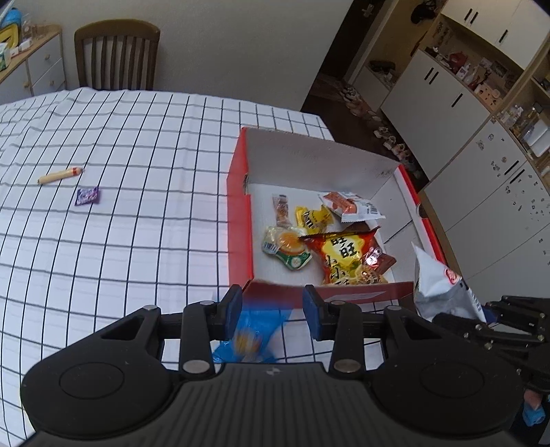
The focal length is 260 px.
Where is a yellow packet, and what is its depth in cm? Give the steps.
Position in the image: (316, 221)
Edge pixels: (296, 220), (332, 218)
Size in the image = √((332 − 296)² + (220 − 218)²) = 36 px
Actual size ≈ 5.6 cm
Depth = focal length × actual size ÷ size in the image = 260 × 5.6 ÷ 36 = 40.4 cm
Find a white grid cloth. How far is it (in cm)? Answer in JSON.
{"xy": [77, 269], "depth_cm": 26.0}
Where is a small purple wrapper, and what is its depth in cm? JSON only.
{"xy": [90, 194], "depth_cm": 30.6}
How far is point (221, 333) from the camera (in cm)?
9.5
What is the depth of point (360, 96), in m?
2.531
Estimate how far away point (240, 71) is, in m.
1.083
